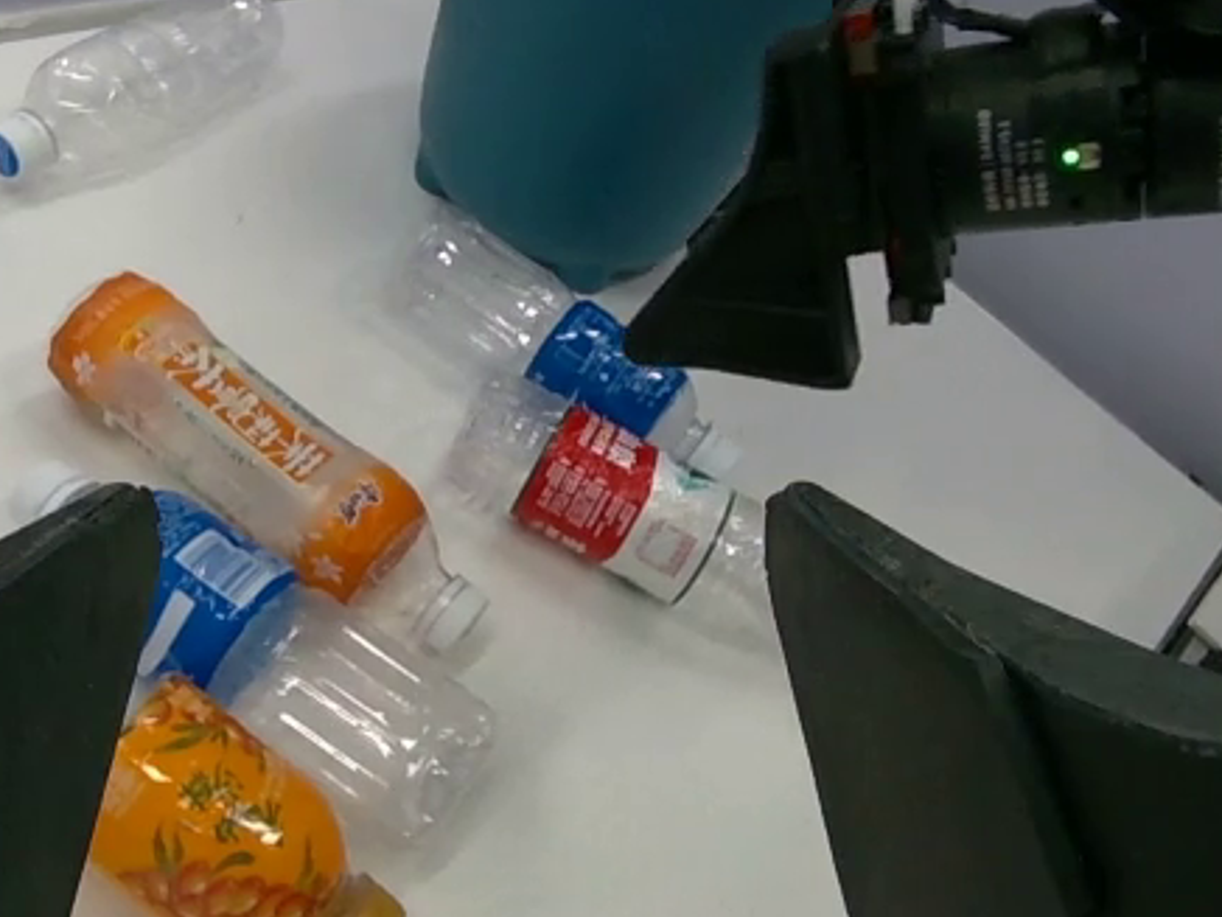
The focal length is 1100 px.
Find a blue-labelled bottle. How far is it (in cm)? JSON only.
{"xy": [486, 307], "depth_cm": 63.6}
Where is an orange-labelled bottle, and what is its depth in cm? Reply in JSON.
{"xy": [133, 354], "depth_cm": 46.3}
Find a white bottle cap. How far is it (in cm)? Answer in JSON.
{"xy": [21, 144], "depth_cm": 56.1}
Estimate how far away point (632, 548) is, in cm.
50.2
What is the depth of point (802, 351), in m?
0.329
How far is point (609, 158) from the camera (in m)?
0.592
